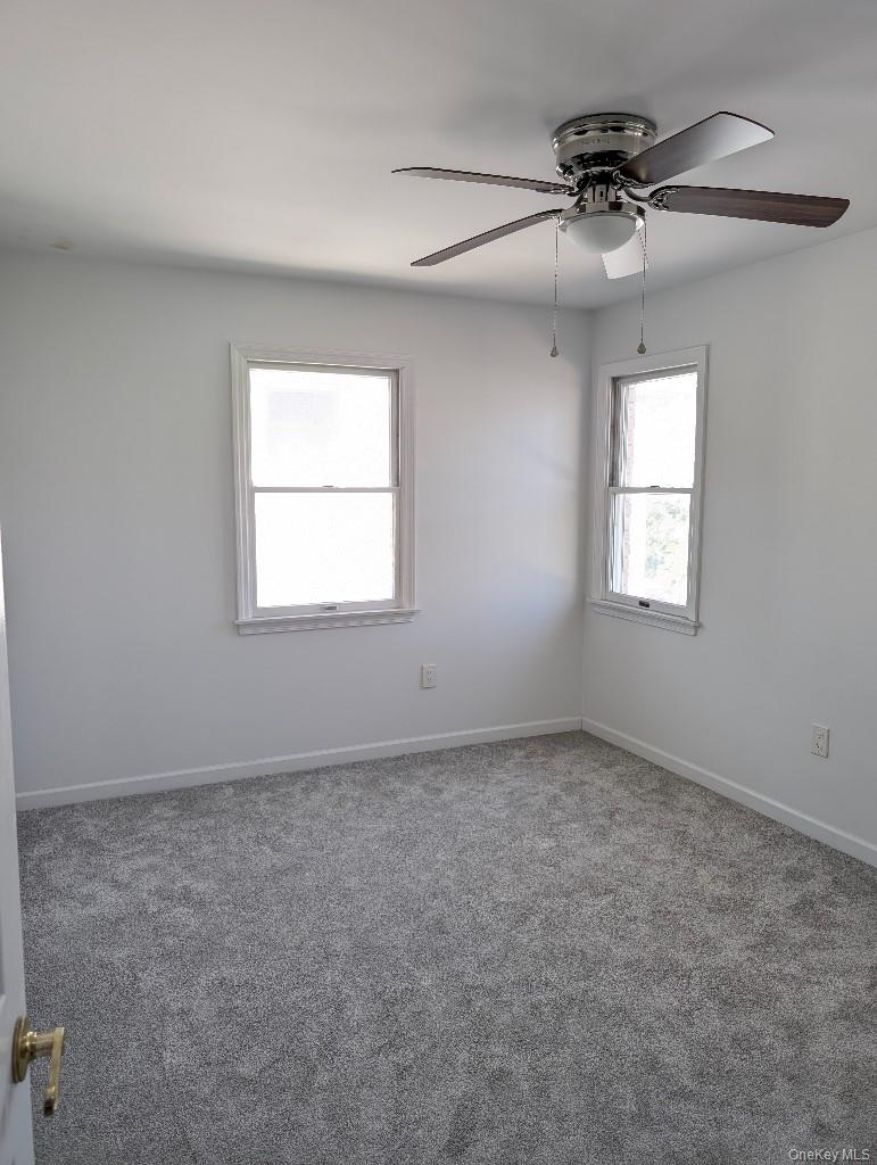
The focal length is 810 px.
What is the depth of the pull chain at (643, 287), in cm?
229.3
